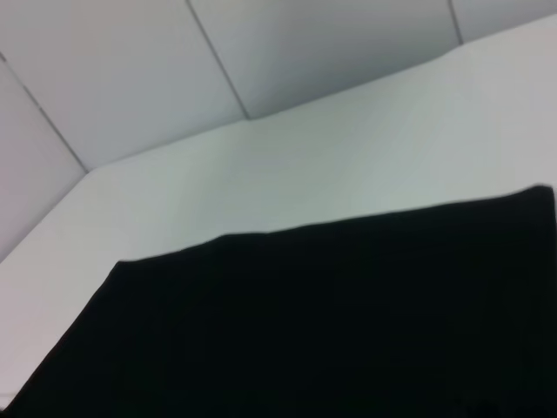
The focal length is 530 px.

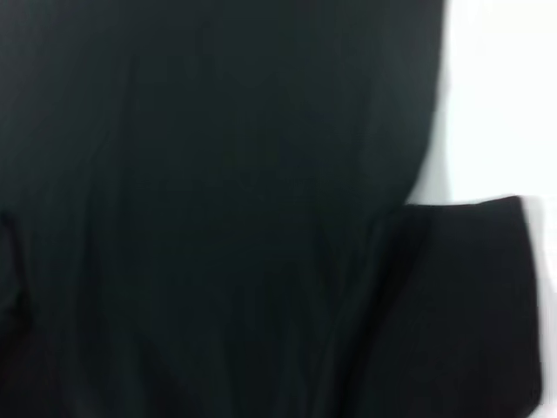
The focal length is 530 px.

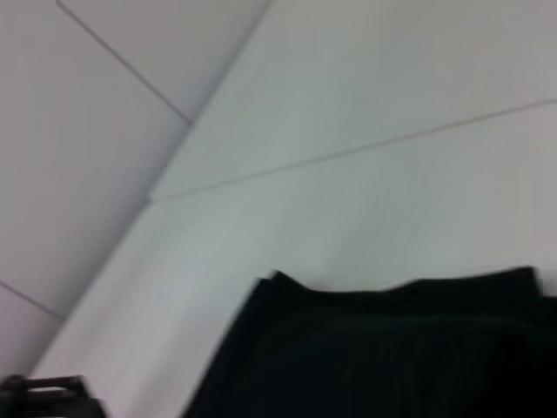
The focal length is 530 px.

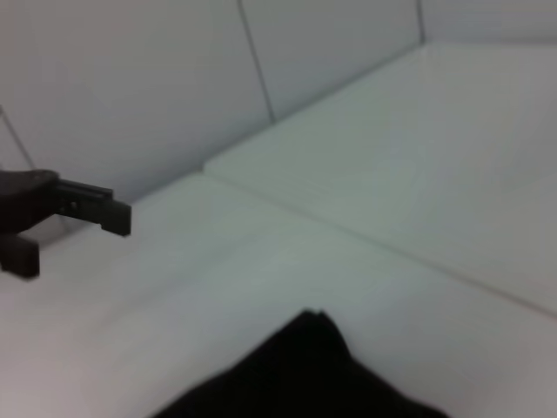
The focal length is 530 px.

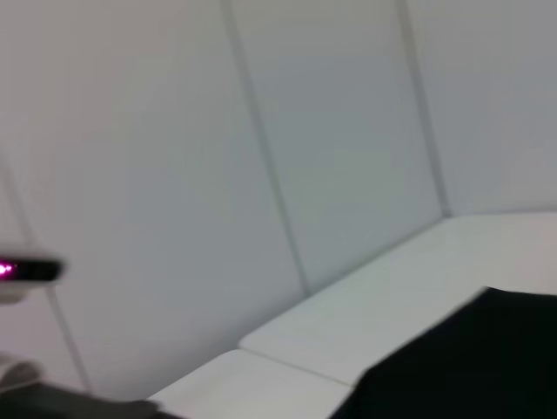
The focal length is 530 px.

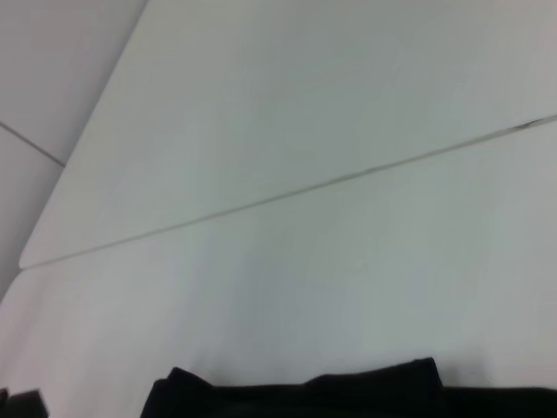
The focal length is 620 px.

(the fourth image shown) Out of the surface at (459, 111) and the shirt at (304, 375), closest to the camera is the shirt at (304, 375).
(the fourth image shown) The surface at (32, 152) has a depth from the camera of 765 mm.
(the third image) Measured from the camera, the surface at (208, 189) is 711 mm away.
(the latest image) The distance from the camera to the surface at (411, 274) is 367 mm.
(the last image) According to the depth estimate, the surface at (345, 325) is 381 mm from the camera.
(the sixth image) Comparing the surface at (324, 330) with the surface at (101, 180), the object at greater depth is the surface at (101, 180).
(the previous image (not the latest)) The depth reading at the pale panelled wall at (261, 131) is 917 mm.
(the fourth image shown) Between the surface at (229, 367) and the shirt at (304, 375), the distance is 76 mm.
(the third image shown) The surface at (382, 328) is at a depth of 326 mm.
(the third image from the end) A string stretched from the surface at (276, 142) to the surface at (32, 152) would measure 362 mm.
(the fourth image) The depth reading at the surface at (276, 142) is 856 mm.
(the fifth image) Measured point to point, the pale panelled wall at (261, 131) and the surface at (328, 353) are 402 mm apart.
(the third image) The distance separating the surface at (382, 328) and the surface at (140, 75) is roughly 732 mm.
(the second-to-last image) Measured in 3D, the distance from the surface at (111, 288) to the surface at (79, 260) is 63 mm.
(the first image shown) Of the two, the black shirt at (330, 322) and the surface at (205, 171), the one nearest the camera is the black shirt at (330, 322).
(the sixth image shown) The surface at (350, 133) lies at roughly 486 mm from the camera.
